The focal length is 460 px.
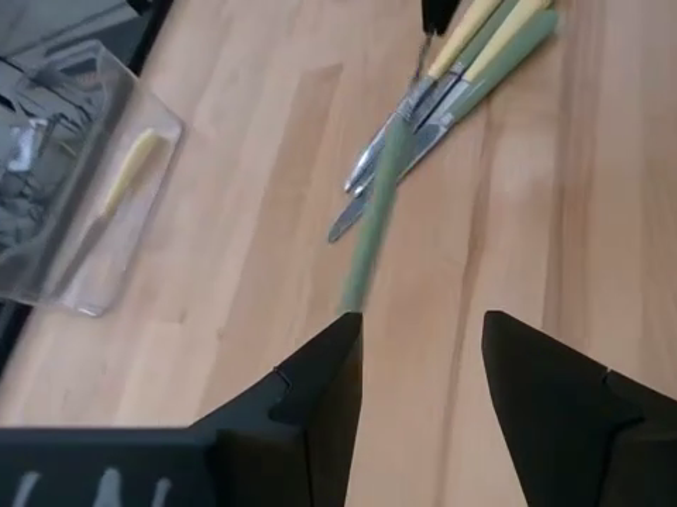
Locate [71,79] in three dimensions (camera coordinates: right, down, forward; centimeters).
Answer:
(-29.6, -19.4, 53.3)

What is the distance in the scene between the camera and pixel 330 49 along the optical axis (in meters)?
0.437

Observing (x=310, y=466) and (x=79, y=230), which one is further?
(x=79, y=230)

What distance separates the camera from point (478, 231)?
275 millimetres

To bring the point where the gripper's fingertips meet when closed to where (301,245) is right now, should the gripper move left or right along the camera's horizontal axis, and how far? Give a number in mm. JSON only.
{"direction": "left", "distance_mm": 47}

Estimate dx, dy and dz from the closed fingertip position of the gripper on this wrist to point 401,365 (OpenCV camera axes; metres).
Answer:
(0.018, 0.046, 0.160)

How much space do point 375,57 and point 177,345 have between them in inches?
11.63

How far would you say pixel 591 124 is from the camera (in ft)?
0.859

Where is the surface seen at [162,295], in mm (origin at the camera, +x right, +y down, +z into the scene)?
(-155, 37, 420)

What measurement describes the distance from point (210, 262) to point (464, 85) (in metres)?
0.251

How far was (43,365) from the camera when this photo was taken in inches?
18.74

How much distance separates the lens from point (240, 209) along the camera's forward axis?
411 mm

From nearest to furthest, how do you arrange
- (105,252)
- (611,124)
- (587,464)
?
(587,464), (611,124), (105,252)

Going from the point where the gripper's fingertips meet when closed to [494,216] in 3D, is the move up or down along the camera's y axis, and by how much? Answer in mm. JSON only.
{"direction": "up", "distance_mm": 43}

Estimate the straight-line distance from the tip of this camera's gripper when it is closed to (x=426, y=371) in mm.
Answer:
161

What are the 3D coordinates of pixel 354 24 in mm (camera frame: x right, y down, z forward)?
(16, -216, 432)

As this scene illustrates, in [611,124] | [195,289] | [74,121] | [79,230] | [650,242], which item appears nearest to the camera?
[650,242]

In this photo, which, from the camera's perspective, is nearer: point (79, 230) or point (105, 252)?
point (105, 252)

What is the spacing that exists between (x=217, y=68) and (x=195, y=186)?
16.5 cm

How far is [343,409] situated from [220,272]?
0.323 metres

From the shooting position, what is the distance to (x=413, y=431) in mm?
248

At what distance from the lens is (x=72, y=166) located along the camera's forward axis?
0.597m

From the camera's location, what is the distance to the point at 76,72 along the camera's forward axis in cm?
51.7

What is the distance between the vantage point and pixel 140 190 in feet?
1.675

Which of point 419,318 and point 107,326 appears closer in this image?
point 419,318

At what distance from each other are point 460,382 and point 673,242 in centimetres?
13.0

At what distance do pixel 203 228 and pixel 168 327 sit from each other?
0.093 metres
